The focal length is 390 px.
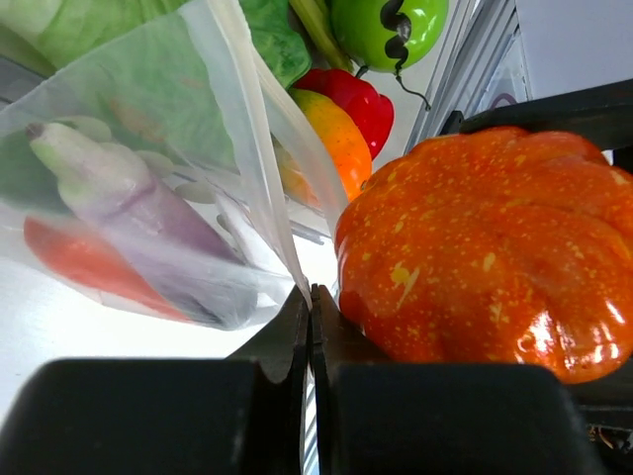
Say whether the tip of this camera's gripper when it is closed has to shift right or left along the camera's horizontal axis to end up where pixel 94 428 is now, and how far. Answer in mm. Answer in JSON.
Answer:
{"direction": "left", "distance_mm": 16}

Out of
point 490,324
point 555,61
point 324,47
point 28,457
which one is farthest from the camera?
point 555,61

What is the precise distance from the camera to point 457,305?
82mm

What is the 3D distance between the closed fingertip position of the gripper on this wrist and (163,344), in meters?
0.190

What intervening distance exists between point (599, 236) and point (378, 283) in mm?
48

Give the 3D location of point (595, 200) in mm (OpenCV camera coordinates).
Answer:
(62, -9, 85)

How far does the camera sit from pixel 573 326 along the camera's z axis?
7.7 centimetres

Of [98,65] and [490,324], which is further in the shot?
[98,65]

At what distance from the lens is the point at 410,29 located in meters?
0.263

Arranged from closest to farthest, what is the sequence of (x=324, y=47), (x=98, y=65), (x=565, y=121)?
(x=565, y=121)
(x=98, y=65)
(x=324, y=47)

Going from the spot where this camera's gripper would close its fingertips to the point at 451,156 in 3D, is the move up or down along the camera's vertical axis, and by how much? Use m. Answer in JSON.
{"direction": "up", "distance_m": 0.043}

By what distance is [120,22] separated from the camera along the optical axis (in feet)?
0.450

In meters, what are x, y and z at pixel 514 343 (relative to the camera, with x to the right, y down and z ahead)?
(0.040, 0.021, 0.077)

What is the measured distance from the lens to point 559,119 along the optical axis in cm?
10.5

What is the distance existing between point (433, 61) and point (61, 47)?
40.7cm

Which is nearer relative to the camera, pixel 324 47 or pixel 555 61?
pixel 324 47

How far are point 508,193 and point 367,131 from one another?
19.7cm

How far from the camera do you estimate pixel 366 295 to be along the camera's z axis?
9.4 centimetres

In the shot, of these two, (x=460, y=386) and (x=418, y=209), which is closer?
(x=460, y=386)

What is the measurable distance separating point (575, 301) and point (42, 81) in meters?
0.181

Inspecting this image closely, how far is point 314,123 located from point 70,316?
19.0 centimetres

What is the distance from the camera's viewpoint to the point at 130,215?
0.168 metres

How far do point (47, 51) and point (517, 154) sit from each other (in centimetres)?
15.8

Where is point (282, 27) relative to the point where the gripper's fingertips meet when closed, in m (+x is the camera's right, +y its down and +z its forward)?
(-0.014, -0.116, 0.024)

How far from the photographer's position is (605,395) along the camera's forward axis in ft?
0.320

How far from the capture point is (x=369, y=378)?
0.033m

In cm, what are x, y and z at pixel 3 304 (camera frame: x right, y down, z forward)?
(-17.5, 3.5, 21.2)
